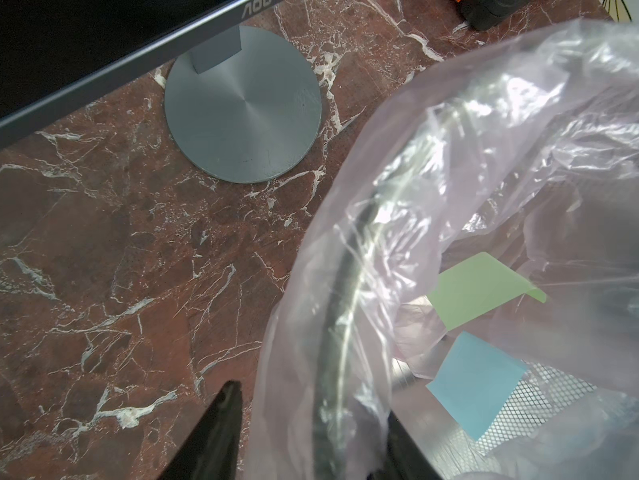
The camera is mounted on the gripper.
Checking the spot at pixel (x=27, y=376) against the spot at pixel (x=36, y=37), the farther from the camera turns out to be the spot at pixel (x=27, y=376).
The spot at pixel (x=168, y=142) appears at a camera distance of 0.323m.
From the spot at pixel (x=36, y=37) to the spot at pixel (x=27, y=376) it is 0.337m.
